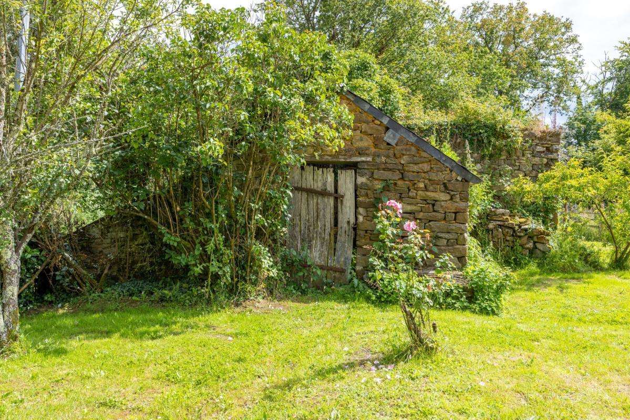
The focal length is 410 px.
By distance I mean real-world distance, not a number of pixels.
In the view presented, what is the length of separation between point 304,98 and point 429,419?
442 centimetres

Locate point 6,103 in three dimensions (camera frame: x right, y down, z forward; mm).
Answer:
(-3104, -1071, 4164)

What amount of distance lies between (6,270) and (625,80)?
1158 inches

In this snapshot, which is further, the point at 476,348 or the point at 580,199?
the point at 580,199

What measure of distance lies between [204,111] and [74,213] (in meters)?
3.03

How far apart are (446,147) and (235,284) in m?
5.55

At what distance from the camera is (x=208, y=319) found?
534 centimetres

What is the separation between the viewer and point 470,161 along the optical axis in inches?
379

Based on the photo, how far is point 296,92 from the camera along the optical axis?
570 cm

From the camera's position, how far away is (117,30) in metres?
4.63

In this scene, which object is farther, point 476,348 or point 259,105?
point 259,105

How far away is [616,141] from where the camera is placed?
16047mm

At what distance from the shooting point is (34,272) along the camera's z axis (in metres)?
6.23

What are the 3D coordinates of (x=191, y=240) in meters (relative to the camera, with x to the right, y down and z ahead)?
(-1.84, 0.46, 6.15)

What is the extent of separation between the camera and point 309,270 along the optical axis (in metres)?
7.02

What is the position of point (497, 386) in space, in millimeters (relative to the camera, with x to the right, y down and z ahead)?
(1558, 1502, 3525)

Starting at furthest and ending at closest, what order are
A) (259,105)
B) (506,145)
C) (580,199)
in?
(506,145) → (580,199) → (259,105)

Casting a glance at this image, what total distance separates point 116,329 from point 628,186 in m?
9.22

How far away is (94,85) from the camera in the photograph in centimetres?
532

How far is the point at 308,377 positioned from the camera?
374cm

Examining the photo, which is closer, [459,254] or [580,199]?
[459,254]

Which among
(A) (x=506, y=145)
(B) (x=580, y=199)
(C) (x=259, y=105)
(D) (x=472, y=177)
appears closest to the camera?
(C) (x=259, y=105)

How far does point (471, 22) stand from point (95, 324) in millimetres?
25240
